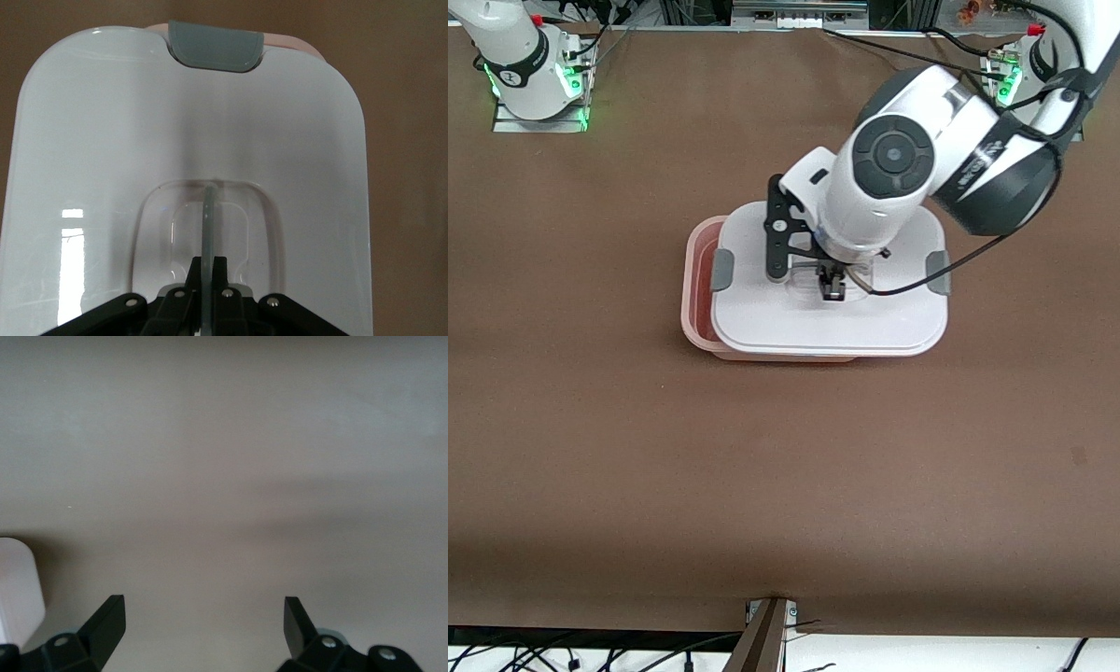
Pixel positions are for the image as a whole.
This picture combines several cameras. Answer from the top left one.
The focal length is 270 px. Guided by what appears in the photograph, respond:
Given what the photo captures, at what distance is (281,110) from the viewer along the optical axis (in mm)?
191

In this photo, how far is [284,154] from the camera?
0.19 meters

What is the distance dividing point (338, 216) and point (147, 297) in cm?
13.7

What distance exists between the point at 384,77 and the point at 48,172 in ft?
1.71

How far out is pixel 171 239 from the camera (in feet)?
0.59

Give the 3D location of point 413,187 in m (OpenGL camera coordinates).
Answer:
(0.335, -0.029, -0.481)

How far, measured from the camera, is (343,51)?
456 mm

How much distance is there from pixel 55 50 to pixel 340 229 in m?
0.22

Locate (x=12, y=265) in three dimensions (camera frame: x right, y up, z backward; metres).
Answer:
(-0.114, -0.050, -0.144)

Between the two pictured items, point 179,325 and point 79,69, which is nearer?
point 179,325

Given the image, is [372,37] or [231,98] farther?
[372,37]

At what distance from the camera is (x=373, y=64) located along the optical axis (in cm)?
46.7

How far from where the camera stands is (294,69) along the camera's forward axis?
0.19 m

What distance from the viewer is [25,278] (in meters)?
0.15

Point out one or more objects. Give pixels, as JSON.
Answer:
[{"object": "clear recessed handle", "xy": [208, 210]}]

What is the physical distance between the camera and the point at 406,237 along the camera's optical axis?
47.9 cm

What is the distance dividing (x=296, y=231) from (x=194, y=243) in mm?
69

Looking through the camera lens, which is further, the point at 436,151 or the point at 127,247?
the point at 436,151
